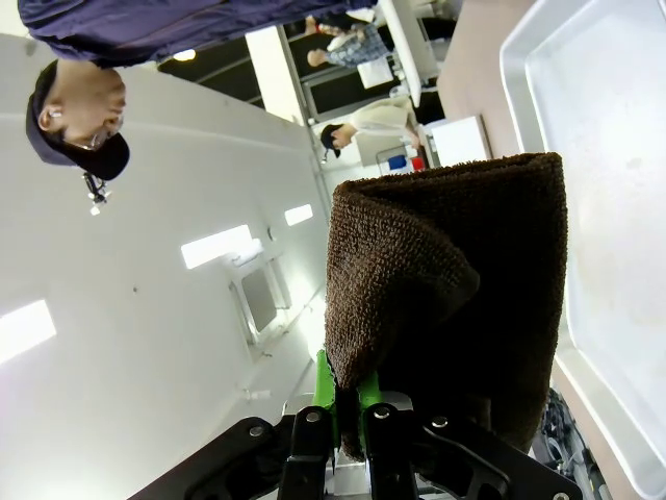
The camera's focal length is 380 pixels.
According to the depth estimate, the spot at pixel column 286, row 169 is 5.0 m from the camera.
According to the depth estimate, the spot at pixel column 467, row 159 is 0.7 m from the camera.
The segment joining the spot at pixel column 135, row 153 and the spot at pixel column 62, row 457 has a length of 2.0 m.
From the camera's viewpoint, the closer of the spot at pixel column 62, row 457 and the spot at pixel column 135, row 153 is the spot at pixel column 62, row 457.
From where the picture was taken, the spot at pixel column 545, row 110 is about 0.3 m away.
